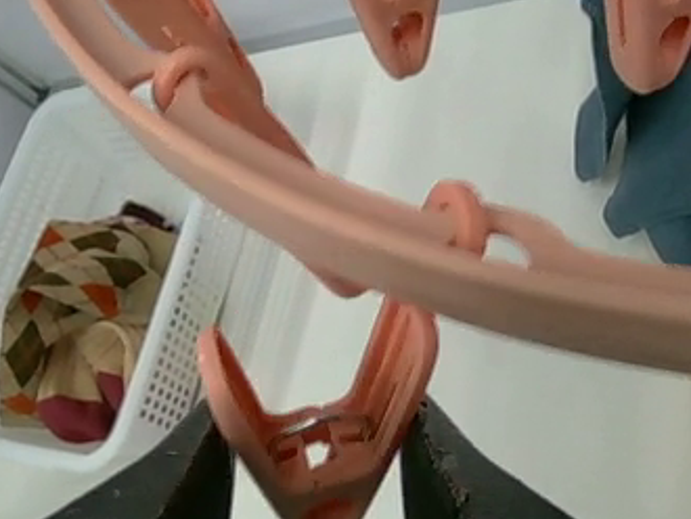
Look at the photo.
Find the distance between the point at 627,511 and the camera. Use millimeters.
The point at 627,511 appears at a camera distance of 490 millimeters.
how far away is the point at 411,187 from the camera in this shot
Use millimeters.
The camera sees the point at 411,187 at a depth of 682 millimeters.
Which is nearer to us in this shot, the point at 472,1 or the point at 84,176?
Of the point at 472,1 and the point at 84,176, the one in front from the camera's view is the point at 472,1.
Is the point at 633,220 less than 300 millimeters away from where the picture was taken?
No.
